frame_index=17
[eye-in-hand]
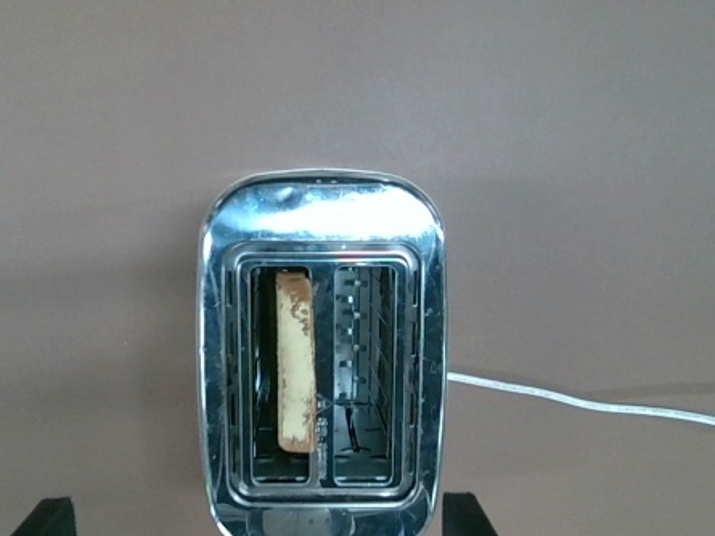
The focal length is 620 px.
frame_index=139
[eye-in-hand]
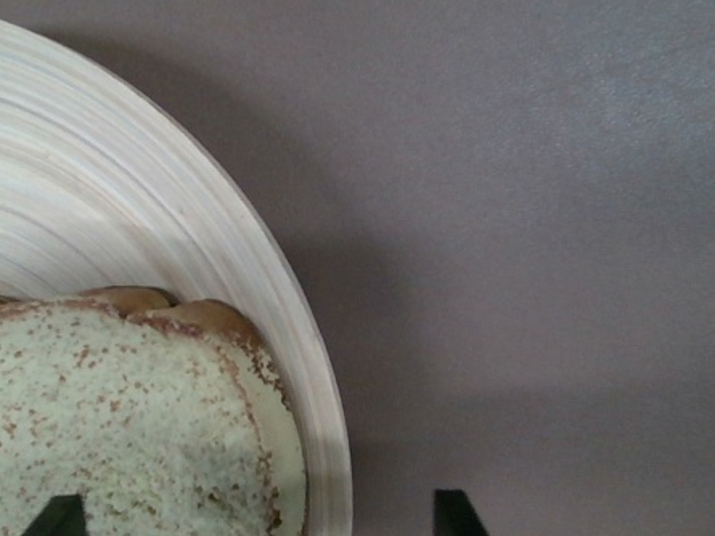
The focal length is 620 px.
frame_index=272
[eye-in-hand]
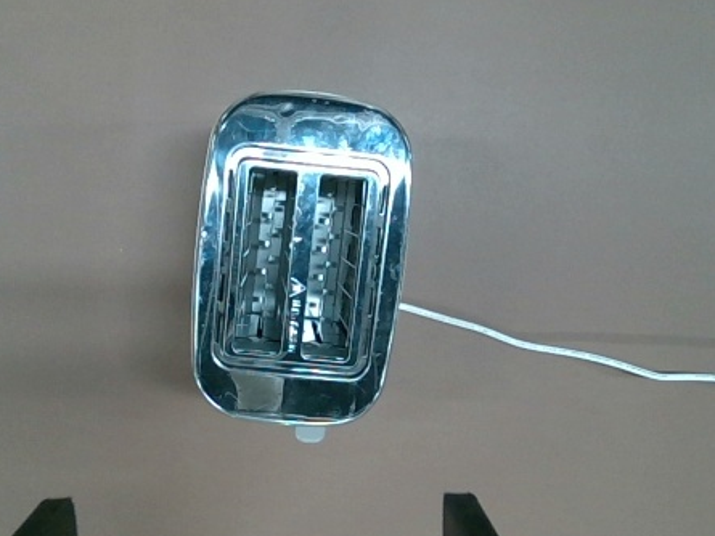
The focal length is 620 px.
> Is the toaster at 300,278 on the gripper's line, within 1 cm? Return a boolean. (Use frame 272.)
False
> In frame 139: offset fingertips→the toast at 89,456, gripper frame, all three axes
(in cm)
5.4 cm to the left, 0.3 cm up, 2.7 cm forward.
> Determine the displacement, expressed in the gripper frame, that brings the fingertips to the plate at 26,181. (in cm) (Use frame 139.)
7.6 cm to the left, 8.7 cm up, 4.5 cm forward.
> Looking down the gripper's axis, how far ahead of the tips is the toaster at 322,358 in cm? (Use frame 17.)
22.2 cm.
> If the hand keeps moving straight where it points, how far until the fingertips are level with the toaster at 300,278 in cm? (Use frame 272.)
30.3 cm.
